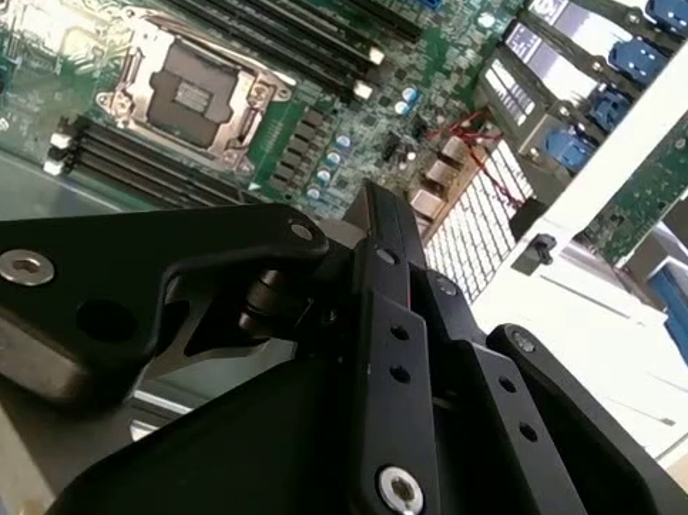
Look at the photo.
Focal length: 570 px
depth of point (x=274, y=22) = 30.9 centimetres
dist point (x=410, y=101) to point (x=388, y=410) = 28.5 centimetres
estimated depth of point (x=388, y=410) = 7.3 centimetres
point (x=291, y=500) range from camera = 6.5 centimetres
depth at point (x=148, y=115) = 34.1 centimetres
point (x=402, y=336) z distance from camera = 9.3 centimetres
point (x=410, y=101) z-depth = 33.3 centimetres
